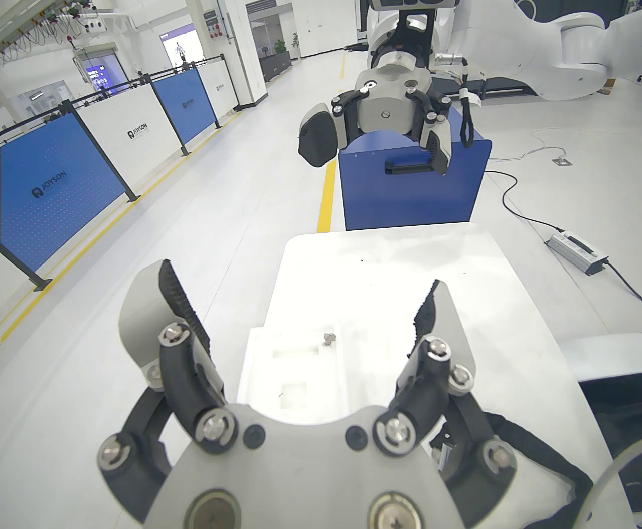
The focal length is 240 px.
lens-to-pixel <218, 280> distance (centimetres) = 163
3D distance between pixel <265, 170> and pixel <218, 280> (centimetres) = 169
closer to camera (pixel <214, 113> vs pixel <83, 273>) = pixel <83, 273>
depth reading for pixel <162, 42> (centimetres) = 480
